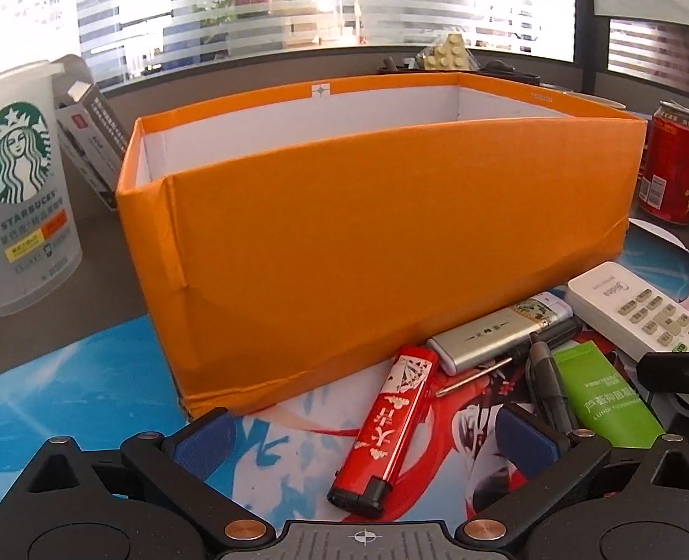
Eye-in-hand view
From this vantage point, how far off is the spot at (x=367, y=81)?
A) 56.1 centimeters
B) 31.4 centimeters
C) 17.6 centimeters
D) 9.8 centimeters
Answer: B)
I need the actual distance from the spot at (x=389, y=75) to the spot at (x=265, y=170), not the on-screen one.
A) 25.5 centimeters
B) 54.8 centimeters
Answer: A)
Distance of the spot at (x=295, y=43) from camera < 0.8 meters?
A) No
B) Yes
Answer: B)
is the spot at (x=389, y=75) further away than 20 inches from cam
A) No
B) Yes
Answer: A)
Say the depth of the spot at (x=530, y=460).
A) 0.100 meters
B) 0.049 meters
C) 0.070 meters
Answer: A)
